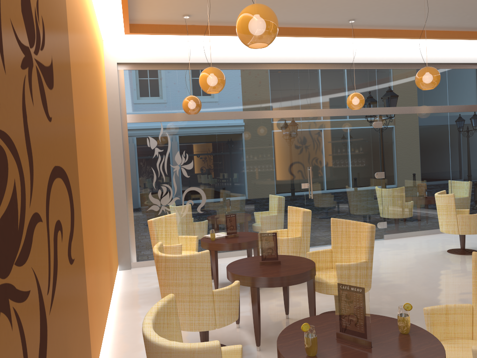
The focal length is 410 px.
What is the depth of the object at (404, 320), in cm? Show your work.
Endpoints: (406, 303), (402, 333)
Real span ~ 17.5 cm
Span in the image = sqrt((406 - 402)**2 + (333 - 303)**2) = 30 px
Depth = focal length * real span / span in the image = 410 * 17.5 / 30 = 239.2 cm
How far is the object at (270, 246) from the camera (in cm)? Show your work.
Endpoints: (269, 232), (270, 264)
Real span ~ 31.2 cm
Span in the image = sqrt((270 - 269)**2 + (264 - 232)**2) = 32 px
Depth = focal length * real span / span in the image = 410 * 31.2 / 32 = 399.8 cm
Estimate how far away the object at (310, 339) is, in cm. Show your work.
Endpoints: (306, 322), (313, 356)
Real span ~ 17.8 cm
Span in the image = sqrt((313 - 306)**2 + (356 - 322)**2) = 35 px
Depth = focal length * real span / span in the image = 410 * 17.8 / 35 = 208.5 cm
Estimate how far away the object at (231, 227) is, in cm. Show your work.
Endpoints: (230, 214), (232, 237)
Real span ~ 32.1 cm
Span in the image = sqrt((232 - 230)**2 + (237 - 214)**2) = 23 px
Depth = focal length * real span / span in the image = 410 * 32.1 / 23 = 572.2 cm
